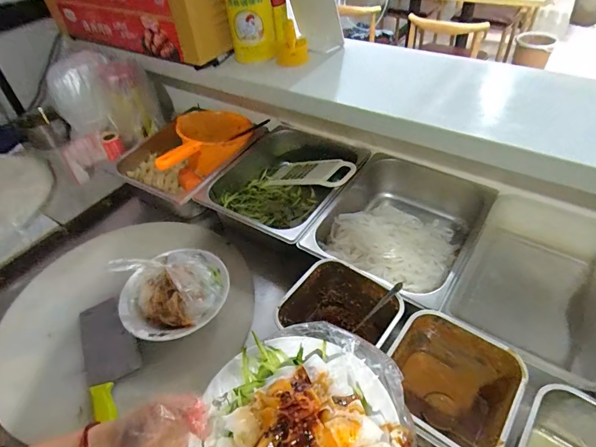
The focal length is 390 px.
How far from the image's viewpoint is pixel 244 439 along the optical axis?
32.6 cm

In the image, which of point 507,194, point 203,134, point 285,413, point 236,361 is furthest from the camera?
point 203,134

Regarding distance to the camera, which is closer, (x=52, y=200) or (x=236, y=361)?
(x=236, y=361)

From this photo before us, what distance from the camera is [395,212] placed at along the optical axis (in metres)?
0.81

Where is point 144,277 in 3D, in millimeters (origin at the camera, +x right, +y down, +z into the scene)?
(-262, 91, 660)

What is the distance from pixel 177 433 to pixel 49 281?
55.7 centimetres

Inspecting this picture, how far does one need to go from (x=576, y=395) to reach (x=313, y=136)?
2.362 ft

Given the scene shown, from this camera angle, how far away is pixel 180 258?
0.68 m

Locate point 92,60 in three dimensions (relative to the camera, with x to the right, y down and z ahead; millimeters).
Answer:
(-541, -431, 1016)

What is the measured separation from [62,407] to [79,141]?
0.67 m

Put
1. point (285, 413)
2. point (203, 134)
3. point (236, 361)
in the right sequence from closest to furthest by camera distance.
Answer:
1. point (285, 413)
2. point (236, 361)
3. point (203, 134)

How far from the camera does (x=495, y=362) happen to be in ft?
1.78

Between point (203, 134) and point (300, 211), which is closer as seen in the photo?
point (300, 211)

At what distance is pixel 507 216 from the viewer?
0.78 m

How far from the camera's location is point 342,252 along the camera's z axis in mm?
727

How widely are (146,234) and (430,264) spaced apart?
59.4 centimetres

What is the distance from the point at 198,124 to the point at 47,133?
17.84 inches

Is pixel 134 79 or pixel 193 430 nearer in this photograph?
pixel 193 430

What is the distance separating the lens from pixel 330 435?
1.047ft

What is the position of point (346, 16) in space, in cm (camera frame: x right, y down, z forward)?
(32.6, -140.0, 261.2)

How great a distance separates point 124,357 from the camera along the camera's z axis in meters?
0.65

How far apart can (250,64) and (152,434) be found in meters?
0.81

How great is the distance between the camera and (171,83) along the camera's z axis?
1065 millimetres
